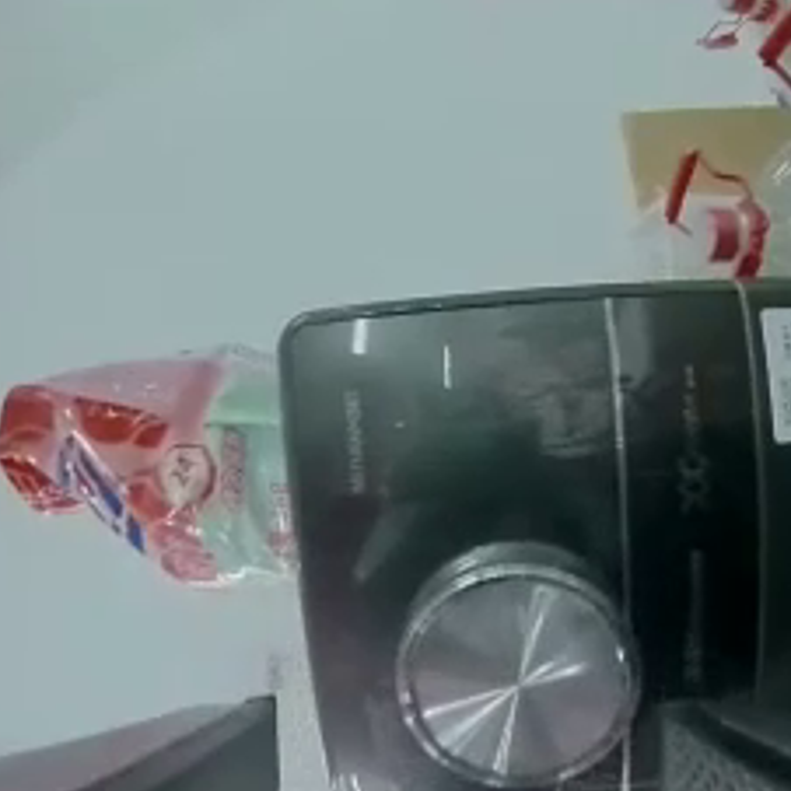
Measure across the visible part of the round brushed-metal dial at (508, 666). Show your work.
Actual size ≈ 6.2 cm
Edges: (397, 666), (635, 666)
Size in the image = 635 − 397 = 238 px
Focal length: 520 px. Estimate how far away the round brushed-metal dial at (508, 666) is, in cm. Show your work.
Depth = focal length × actual size / size in the image = 520 × 6.2 / 238 = 13.5 cm
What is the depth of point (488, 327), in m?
0.146
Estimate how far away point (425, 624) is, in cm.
13.1
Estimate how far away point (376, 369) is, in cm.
14.9
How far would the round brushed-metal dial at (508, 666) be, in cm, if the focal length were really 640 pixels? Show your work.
Depth = focal length × actual size / size in the image = 640 × 6.2 / 238 = 16.7 cm
